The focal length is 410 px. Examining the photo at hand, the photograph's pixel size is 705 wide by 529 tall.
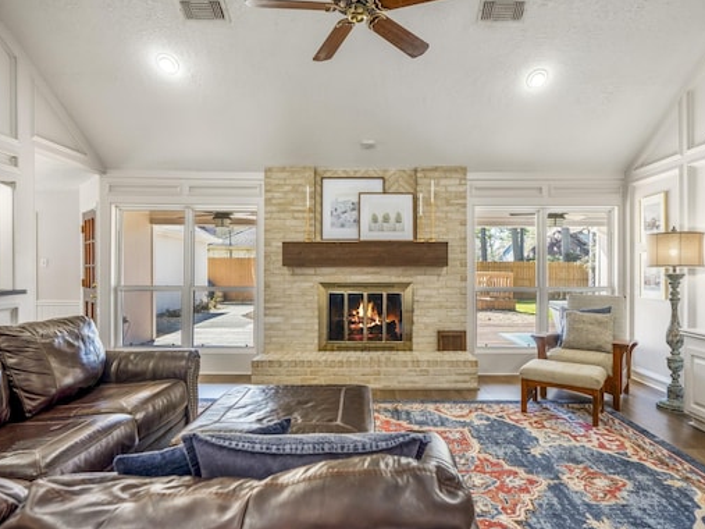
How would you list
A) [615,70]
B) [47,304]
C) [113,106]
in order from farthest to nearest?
[47,304]
[113,106]
[615,70]

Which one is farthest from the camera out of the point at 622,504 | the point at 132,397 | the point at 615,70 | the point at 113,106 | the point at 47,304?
the point at 47,304

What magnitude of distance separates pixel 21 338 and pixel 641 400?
15.9 ft

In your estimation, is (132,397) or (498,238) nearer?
(132,397)

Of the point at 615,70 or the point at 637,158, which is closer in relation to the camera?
the point at 615,70

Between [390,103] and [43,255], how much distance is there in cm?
580

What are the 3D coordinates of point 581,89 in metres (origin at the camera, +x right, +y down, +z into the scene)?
(2.19, -1.66, 3.84)

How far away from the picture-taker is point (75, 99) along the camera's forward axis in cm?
427

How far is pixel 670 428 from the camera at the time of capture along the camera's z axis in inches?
121

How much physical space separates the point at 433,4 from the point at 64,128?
149 inches

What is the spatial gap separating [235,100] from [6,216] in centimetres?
223

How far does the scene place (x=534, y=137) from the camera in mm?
4398

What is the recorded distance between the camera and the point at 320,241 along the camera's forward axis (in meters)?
4.86

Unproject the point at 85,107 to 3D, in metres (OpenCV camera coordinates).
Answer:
(-2.64, -1.56, 4.35)

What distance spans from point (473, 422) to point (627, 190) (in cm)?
342

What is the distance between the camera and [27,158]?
3932 millimetres

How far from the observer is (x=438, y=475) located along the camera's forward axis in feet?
2.61

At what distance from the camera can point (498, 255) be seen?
5.01 metres

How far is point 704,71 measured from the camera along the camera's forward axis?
3513 mm

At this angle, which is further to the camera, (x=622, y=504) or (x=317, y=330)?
(x=317, y=330)

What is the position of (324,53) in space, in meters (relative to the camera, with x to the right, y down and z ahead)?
(-0.19, -1.50, 3.00)

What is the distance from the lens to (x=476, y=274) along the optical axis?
4.97 meters

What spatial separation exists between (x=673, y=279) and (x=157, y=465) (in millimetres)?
4247
